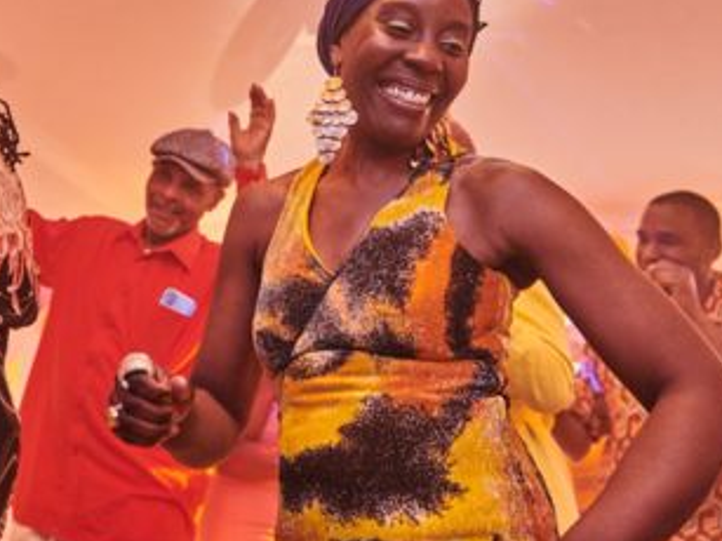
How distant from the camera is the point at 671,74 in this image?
5274 millimetres

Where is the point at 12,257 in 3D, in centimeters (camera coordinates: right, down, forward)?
(-58, -2, 172)

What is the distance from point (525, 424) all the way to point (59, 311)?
1.87 m

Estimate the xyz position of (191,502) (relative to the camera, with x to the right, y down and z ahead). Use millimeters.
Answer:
(-506, 688, 3167)

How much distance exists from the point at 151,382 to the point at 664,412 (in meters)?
0.50

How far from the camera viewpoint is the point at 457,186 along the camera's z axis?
3.83 feet

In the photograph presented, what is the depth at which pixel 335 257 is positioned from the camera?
3.91 ft

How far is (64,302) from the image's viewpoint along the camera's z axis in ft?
11.0

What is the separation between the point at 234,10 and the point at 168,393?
3.72 meters

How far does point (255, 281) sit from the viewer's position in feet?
4.47

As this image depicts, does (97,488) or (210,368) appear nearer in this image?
(210,368)

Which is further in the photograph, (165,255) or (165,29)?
(165,29)

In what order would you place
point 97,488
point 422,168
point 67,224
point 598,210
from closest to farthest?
point 422,168
point 97,488
point 67,224
point 598,210

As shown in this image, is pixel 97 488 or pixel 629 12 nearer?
pixel 97 488

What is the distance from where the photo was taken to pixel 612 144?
6.27 m

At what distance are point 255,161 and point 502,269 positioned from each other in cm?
162

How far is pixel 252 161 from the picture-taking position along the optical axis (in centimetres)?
267

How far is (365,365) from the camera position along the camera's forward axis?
1.08 m

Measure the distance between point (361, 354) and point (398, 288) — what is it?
78mm

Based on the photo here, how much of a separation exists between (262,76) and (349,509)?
14.7 feet

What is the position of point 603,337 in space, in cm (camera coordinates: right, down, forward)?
(23, 6, 106)

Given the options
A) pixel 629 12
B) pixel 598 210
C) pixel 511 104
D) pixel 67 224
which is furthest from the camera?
pixel 598 210

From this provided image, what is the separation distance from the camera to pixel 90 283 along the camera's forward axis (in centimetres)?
329
